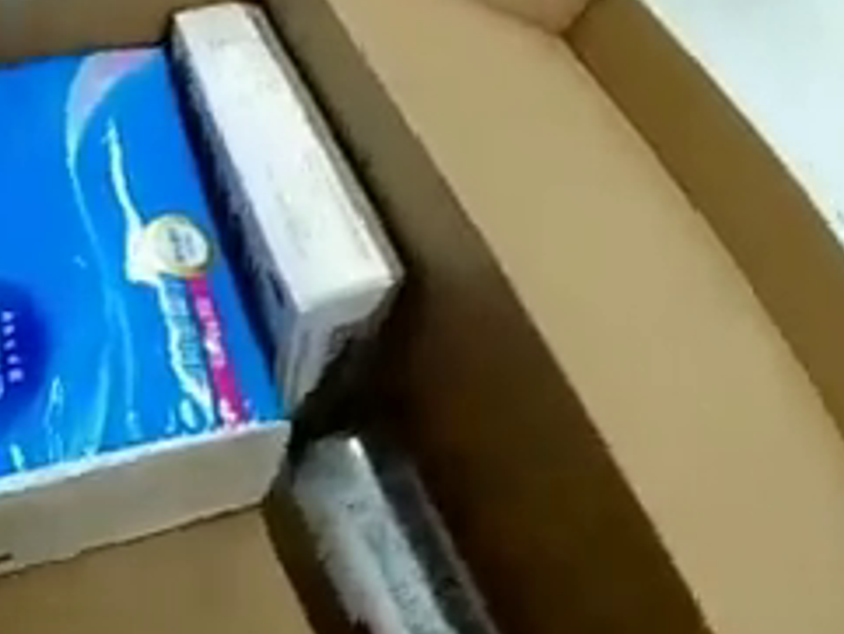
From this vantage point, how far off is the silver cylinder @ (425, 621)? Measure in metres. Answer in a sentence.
In camera coordinates, the silver cylinder @ (425, 621) has a depth of 0.162 m.
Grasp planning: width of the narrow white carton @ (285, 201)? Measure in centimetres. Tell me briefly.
The narrow white carton @ (285, 201) measures 3.1 cm across.
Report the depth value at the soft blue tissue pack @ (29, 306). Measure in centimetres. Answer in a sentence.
Seen from the camera, the soft blue tissue pack @ (29, 306) lies at a depth of 14.0 cm.
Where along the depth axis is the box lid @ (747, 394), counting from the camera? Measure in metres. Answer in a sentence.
The distance from the camera to the box lid @ (747, 394) is 0.185 m.
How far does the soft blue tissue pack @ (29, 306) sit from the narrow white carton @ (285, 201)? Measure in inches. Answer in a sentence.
The 3D distance between the narrow white carton @ (285, 201) and the soft blue tissue pack @ (29, 306) comes to 2.5 in.
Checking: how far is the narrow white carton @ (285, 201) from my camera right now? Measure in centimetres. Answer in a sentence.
The narrow white carton @ (285, 201) appears at a camera distance of 16.7 cm.
